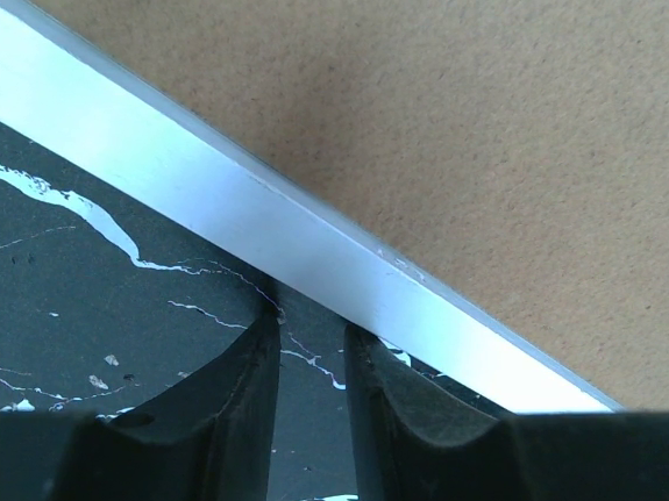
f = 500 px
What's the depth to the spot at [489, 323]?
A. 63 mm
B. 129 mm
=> B.
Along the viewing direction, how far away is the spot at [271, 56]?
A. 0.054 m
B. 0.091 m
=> B.
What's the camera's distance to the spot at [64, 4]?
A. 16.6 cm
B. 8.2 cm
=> B.
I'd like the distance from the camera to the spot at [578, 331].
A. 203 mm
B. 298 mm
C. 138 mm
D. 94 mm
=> C.
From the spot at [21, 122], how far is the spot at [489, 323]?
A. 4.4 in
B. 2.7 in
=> A.
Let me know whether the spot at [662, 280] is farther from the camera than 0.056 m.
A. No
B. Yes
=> B.
